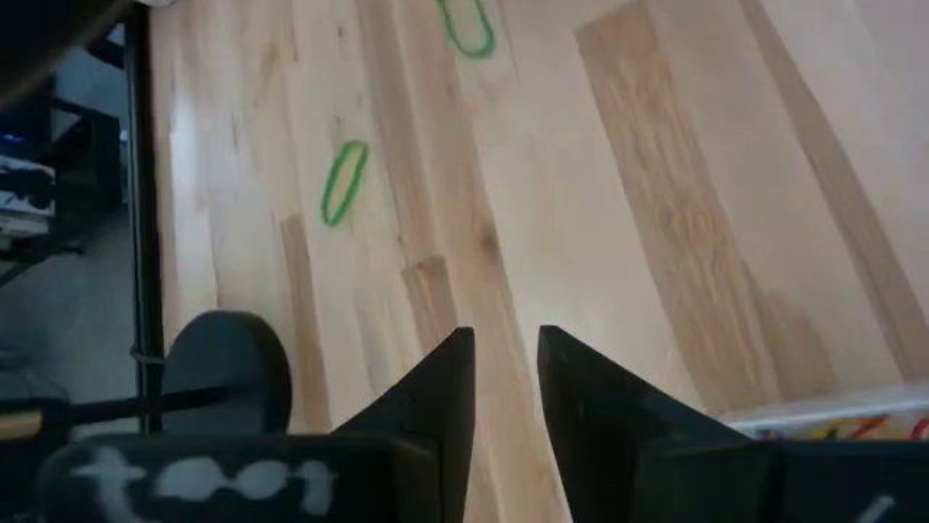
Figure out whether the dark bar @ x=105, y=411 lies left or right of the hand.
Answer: Left
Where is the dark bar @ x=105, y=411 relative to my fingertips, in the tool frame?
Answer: Left by 10.8 in / down by 6.3 in / forward by 7.3 in
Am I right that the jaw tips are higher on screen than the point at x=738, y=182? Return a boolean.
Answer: False
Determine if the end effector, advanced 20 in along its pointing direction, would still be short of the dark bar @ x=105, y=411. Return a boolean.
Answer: False
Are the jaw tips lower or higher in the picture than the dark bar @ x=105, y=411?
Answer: Higher
